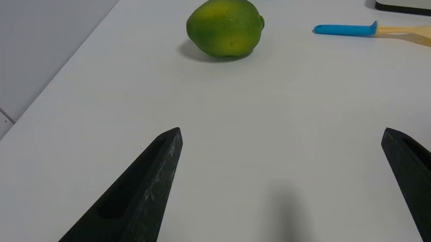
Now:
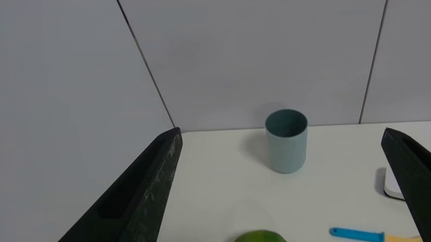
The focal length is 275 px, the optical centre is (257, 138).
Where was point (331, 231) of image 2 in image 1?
[315, 28]
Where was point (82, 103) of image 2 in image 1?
out of view
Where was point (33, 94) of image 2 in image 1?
out of view
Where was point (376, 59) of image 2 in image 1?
out of view
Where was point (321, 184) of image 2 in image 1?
[305, 3]
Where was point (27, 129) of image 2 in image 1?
out of view
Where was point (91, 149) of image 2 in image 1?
out of view
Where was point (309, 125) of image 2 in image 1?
out of view
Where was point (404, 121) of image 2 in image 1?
out of view
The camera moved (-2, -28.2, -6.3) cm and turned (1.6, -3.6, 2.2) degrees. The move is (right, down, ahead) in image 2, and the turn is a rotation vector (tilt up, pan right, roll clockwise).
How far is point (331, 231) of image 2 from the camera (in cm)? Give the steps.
Match in image 1: (315, 28)
Lens distortion: small
Corrected for the turn = (315, 28) rotated by (-1.6, 3.6, -2.2) degrees = (328, 33)
Shift in y = 33 − 231 = -198 px
Pixels from centre = 33 − 138 = -105 px
Depth = (focal length × move down − pixels from centre × move ahead) ÷ shift = (275 × (-28.2) − (-105) × (-6.3)) ÷ (-198) = (-7755 − 661.5) ÷ (-198) = -8416.5 ÷ (-198) = 42.5 cm
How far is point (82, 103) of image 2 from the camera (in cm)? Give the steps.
Match in image 1: out of view, so can't triangulate
Depth by eye ≈ 35.1 cm
